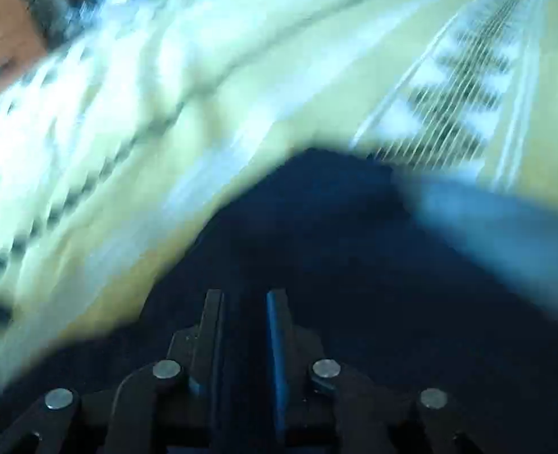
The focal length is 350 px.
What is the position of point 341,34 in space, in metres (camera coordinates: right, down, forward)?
(0.066, -0.189, 0.310)

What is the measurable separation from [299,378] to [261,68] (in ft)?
0.89

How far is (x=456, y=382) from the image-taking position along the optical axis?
10.1cm

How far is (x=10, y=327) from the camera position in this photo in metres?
0.15

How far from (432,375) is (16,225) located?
0.876ft

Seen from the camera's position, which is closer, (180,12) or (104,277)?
(104,277)

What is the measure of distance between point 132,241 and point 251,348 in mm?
99

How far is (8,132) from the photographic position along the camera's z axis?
0.31m

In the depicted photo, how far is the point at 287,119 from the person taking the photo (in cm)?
22.8

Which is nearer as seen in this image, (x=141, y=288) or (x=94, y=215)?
(x=141, y=288)

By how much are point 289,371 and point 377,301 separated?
65 mm

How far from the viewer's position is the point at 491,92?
0.721 ft

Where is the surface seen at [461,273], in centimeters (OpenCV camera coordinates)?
(7.5, 1.9, 13.0)

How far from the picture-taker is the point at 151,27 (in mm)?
443

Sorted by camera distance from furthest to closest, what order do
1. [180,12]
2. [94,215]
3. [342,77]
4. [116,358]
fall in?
[180,12], [342,77], [94,215], [116,358]

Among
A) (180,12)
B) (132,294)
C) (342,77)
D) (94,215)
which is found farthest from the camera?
(180,12)

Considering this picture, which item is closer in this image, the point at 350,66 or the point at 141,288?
the point at 141,288

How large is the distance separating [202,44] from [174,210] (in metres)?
0.25

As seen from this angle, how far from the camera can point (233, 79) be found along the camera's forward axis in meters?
0.28

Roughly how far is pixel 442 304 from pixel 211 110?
206 mm

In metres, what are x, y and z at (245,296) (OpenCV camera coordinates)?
(-0.013, 0.027, 0.136)

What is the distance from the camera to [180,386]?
6.9cm

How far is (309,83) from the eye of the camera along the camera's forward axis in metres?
0.26
